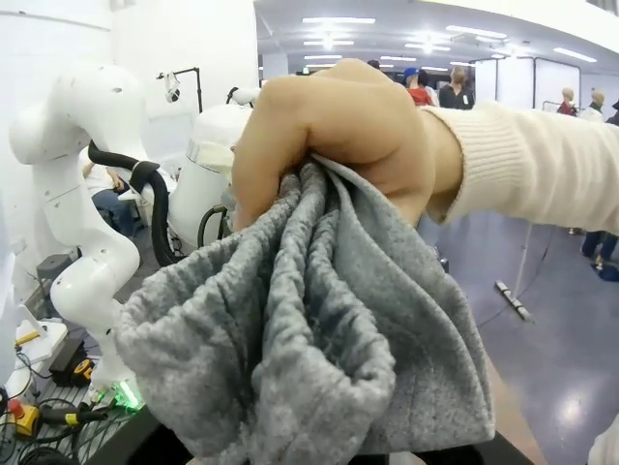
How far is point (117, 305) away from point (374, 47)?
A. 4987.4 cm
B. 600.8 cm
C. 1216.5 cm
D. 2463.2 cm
B.
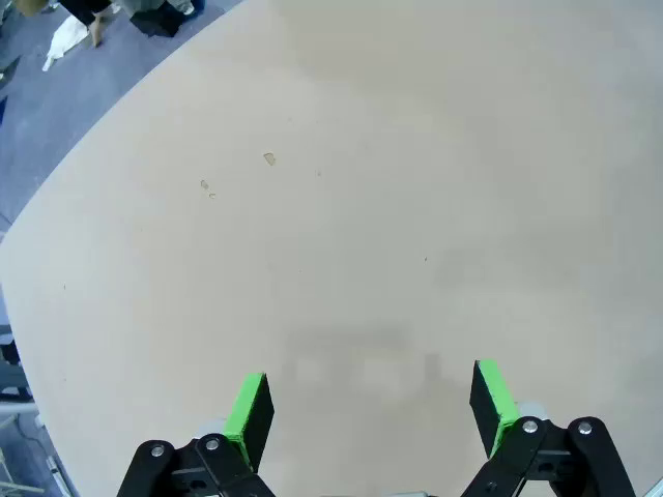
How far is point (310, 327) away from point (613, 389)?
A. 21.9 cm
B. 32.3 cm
A.
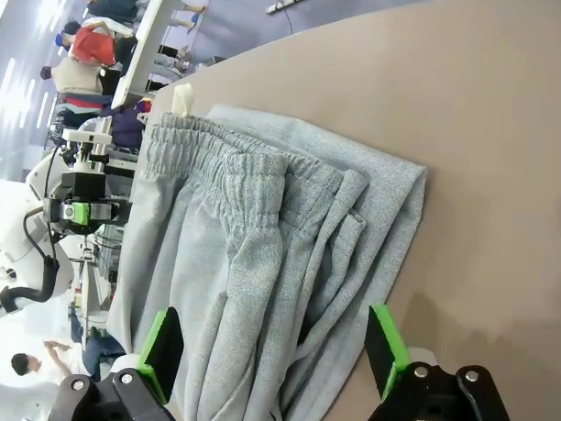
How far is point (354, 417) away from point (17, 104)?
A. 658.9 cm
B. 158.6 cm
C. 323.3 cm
A.
